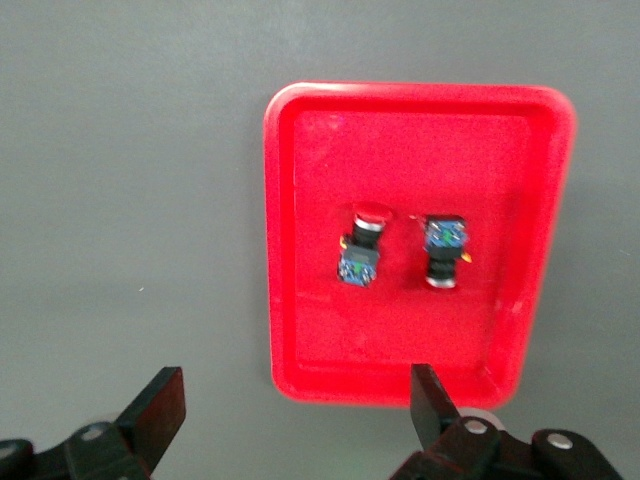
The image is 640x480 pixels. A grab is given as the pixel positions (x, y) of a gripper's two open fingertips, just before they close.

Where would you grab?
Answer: [[332, 231], [388, 249]]

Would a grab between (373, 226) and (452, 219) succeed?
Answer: No

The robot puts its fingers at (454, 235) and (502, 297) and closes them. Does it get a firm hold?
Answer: No

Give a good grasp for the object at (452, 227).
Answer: [[411, 250], [475, 243]]

